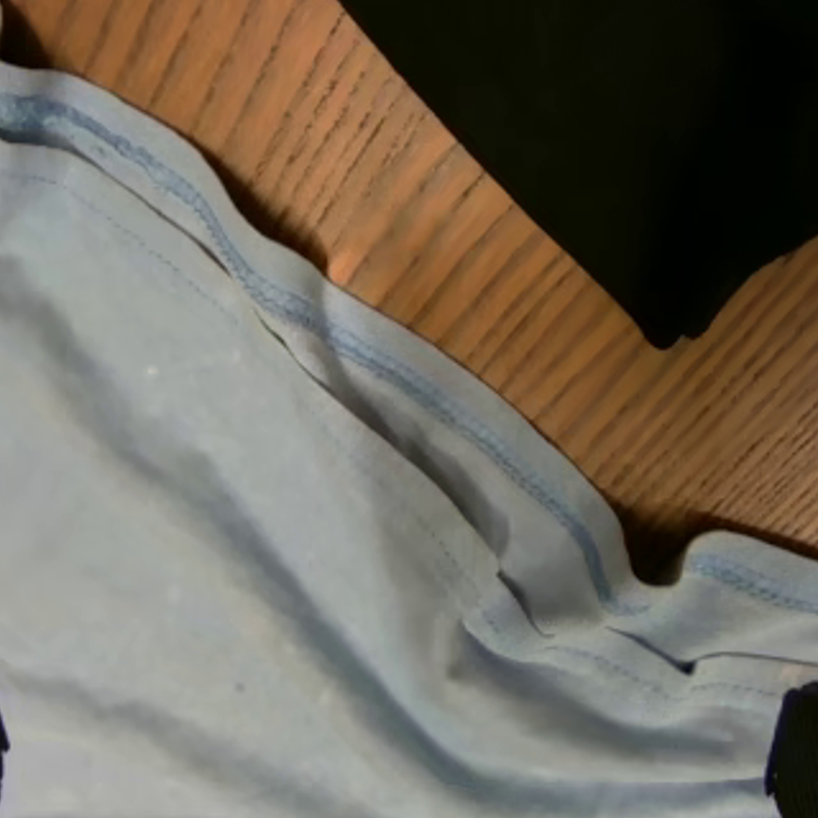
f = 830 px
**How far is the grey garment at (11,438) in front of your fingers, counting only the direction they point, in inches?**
About 5.7 inches

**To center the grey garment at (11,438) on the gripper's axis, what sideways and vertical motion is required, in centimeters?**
11.0 centimeters to the left, then 3.3 centimeters down

